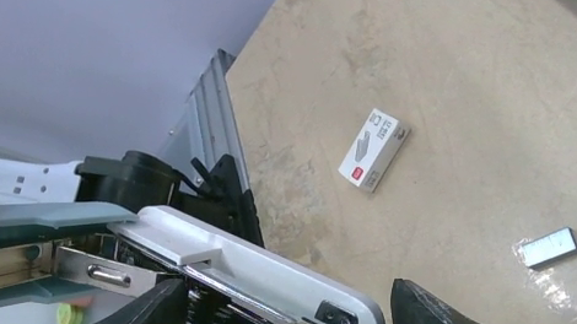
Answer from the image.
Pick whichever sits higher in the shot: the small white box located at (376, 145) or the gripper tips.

The small white box located at (376, 145).

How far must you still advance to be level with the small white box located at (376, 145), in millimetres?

Around 182 millimetres.

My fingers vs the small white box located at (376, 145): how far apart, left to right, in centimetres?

Right 5.8 centimetres.

